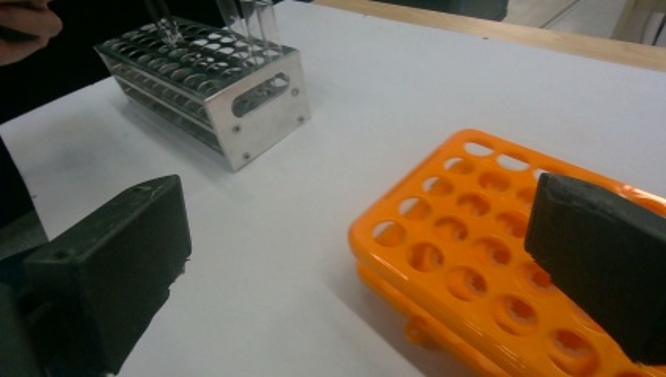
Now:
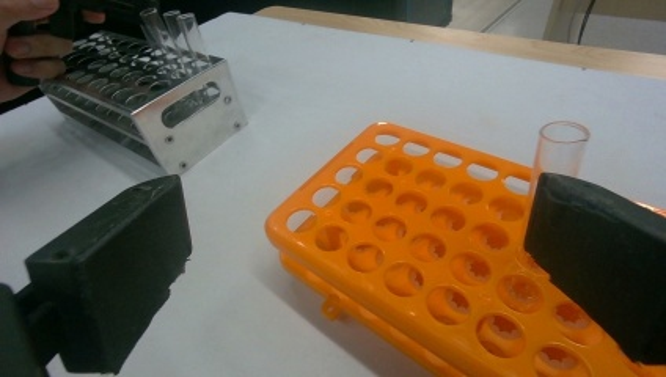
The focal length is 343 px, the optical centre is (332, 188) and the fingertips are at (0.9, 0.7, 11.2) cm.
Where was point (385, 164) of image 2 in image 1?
[478, 176]
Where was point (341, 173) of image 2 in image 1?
[428, 183]
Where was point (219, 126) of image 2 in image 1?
[284, 118]
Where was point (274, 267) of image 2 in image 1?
[347, 276]
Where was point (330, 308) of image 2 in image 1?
[414, 331]
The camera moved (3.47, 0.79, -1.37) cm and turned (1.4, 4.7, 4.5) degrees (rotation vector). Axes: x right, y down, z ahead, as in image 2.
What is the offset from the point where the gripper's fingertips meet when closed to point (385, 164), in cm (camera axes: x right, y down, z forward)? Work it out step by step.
In image 1: (478, 176)
Lens distortion: small
Without the rotation = (478, 176) rotated by (-1.4, -4.7, -4.5) degrees = (445, 175)
Shift in x = 445 − 385 = 60 px
Pixels from centre = 445 − 332 = 113 px
Depth = (focal length × move right − pixels from centre × move ahead) / shift = (343 × 3.47 − 113 × (-1.37)) / 60 = (1190.21 − (-154.81)) / 60 = 1345.02 / 60 = 22.4 cm
Right of the camera = (x − centre x) × depth / focal length = (385 − 332) × 22.4 / 343 = 3.5 cm
Down from the camera = (y − centre y) × depth / focal length = (164 − 188) × 22.4 / 343 = -1.6 cm
From the fingertips = (right, down, depth) − fingertips = (3.5, -1.6, 22.4) − (0.9, 0.7, 11.2) = (2.6, -2.3, 11.2) cm
If I closed now, would that point be between the fingertips? no
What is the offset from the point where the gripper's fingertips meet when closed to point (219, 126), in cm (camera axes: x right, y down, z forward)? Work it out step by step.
In image 1: (284, 118)
Lens distortion: small
Without the rotation = (284, 118) rotated by (-1.4, -4.7, -4.5) degrees = (250, 131)
Shift in x = 250 − 219 = 31 px
Pixels from centre = 250 − 332 = -82 px
Depth = (focal length × move right − pixels from centre × move ahead) / shift = (343 × 3.47 − (-82) × (-1.37)) / 31 = (1190.21 − 112.34) / 31 = 1077.87 / 31 = 34.8 cm
Right of the camera = (x − centre x) × depth / focal length = (219 − 332) × 34.8 / 343 = -11.5 cm
Down from the camera = (y − centre y) × depth / focal length = (126 − 188) × 34.8 / 343 = -6.3 cm
From the fingertips = (right, down, depth) − fingertips = (-11.5, -6.3, 34.8) − (0.9, 0.7, 11.2) = (-12.4, -7.0, 23.6) cm
If I closed now, would that point be between the fingertips? no
